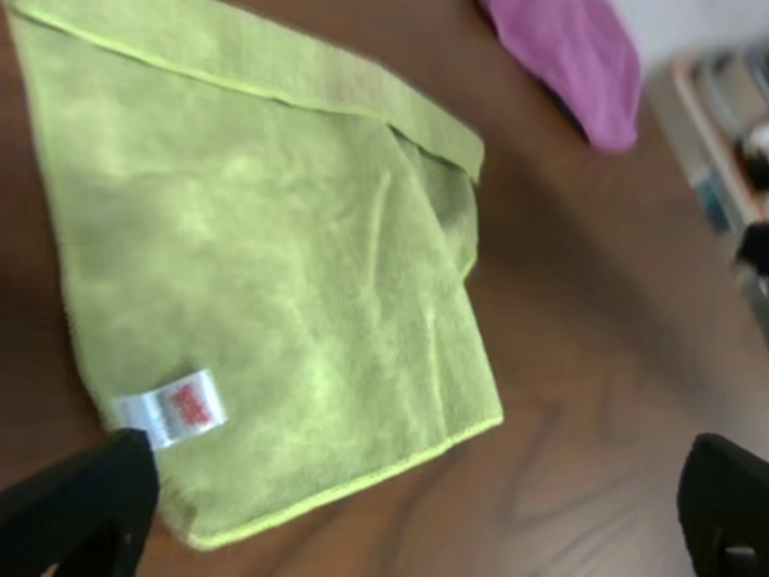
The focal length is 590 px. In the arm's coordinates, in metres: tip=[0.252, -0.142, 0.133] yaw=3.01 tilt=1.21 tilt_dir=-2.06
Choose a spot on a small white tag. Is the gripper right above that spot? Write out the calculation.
Small white tag: at (175, 412)
Spot straight below the gripper: (96, 552)
Error right in the image ≈ 0.011 m
Error up in the image ≈ 0.046 m
Image right, in the arm's axes = (cos(yaw), sin(yaw)) = (cos(3.01), sin(3.01)) = (-0.991, 0.131)
Image up, in the arm's axes = (-sin(yaw), cos(yaw)) = (-0.131, -0.991)
Move = error right × image right + error up × image up = 0.011 × (-0.991, 0.131) + 0.046 × (-0.131, -0.991) = (-0.017, -0.044) m
Target = tip + move = (0.252, -0.142) + (-0.017, -0.044) = (0.235, -0.186) m
Distance to move = √((-0.017)² + (-0.044)²) = 0.047 m
Lined up (within 0.02 m)? 0.047 ≥ 0.02, so no
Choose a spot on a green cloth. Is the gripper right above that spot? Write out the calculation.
Green cloth: at (257, 171)
Spot straight below the gripper: (96, 552)
Error right in the image ≈ 0.020 m
Error up in the image ≈ 0.167 m
Image right, in the arm's axes = (cos(yaw), sin(yaw)) = (cos(3.01), sin(3.01)) = (-0.991, 0.131)
Image up, in the arm's axes = (-sin(yaw), cos(yaw)) = (-0.131, -0.991)
Move = error right × image right + error up × image up = 0.020 × (-0.991, 0.131) + 0.167 × (-0.131, -0.991) = (-0.042, -0.163) m
Target = tip + move = (0.252, -0.142) + (-0.042, -0.163) = (0.210, -0.305) m
Distance to move = √((-0.042)² + (-0.163)²) = 0.168 m
Lined up (within 0.02 m)? 0.168 ≥ 0.02, so no
